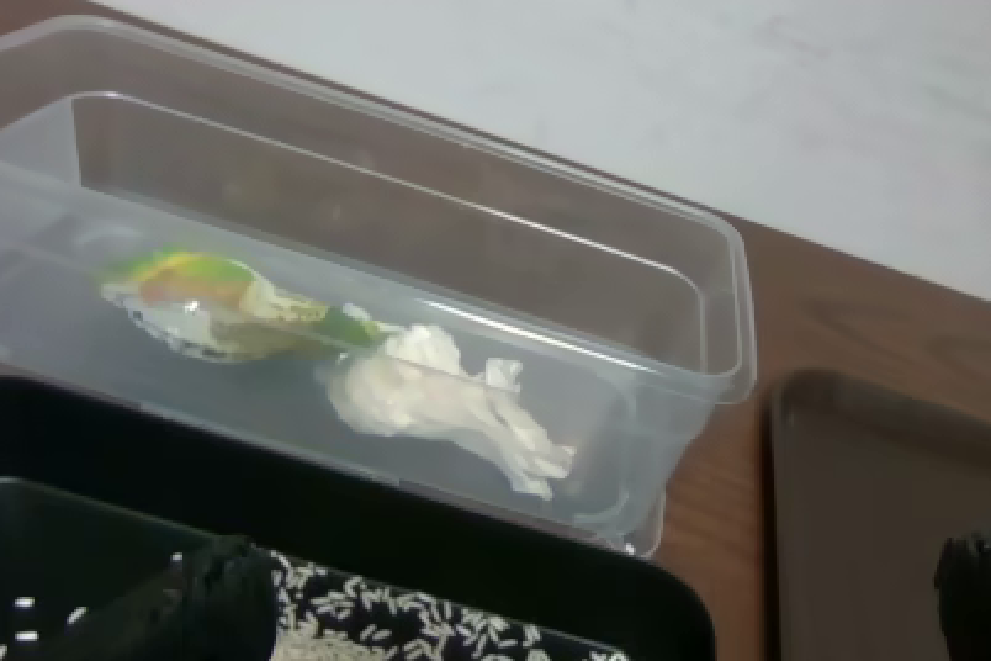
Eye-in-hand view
[request] Relative to where the hand is now, is the black tray at (8,472) left or right?
1. right
2. left
[reply] 2.
[request] Give me the depth of the black tray at (8,472).
1. 27.1cm
2. 15.5cm
[reply] 1.
